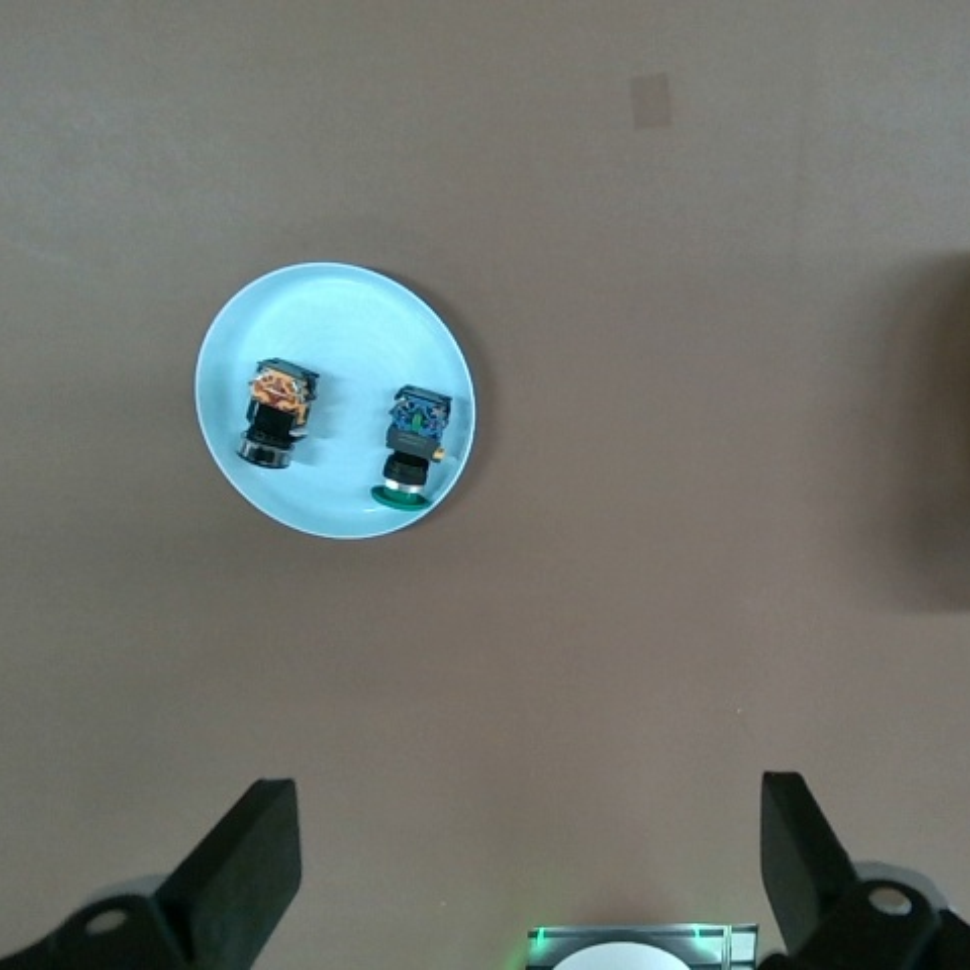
Planning a pinch grasp on the light blue plate at pixel (342, 322): how wide is it? Give it in mm. Digits only.
Answer:
186
